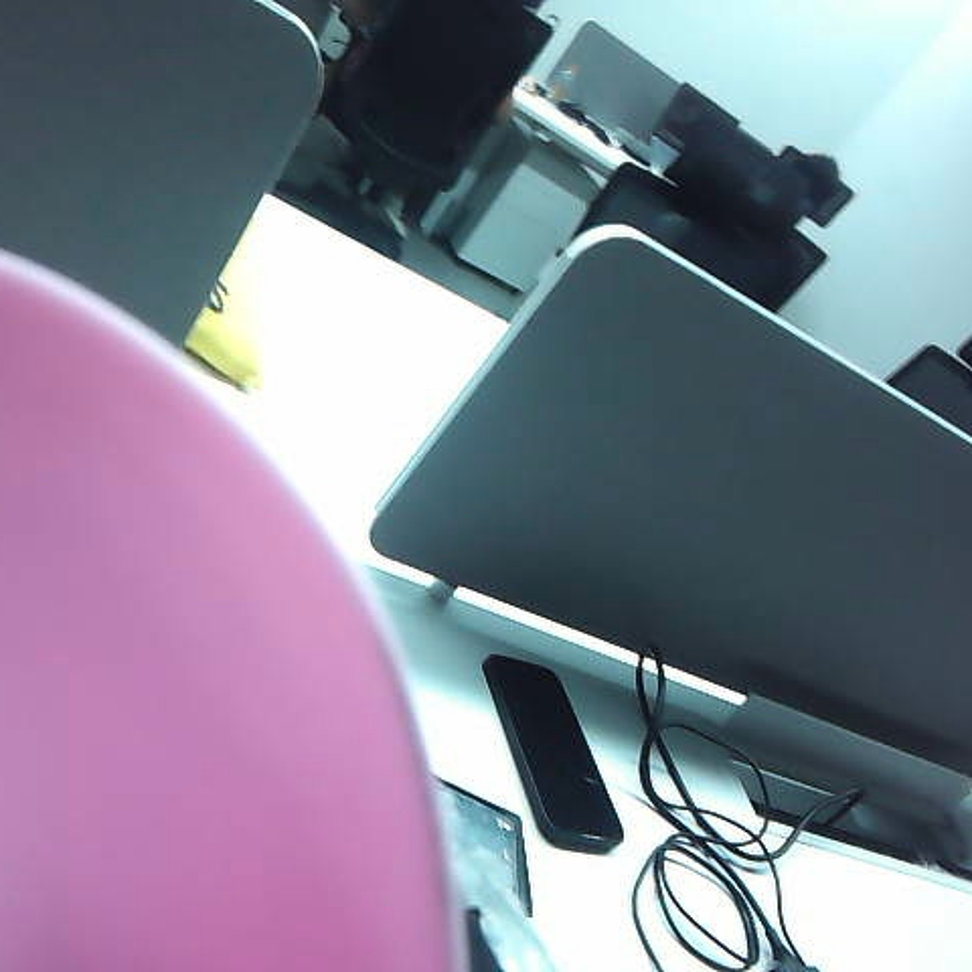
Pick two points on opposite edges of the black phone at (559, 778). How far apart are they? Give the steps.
Physical size ≈ 16.6 cm
Opposite edges: (508, 657), (590, 853)
Size in pixels = sqrt((590 - 508)^2 + (853 - 657)^2) = 212 px
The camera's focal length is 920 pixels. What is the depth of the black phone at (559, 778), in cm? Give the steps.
Distance = focal length * physical size / size in pixels = 920 * 16.6 / 212 = 72.0 cm
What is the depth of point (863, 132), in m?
3.584
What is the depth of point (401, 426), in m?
1.015
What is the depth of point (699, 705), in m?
0.907
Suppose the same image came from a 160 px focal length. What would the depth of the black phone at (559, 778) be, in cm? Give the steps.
Distance = focal length * physical size / size in pixels = 160 * 16.6 / 212 = 12.5 cm
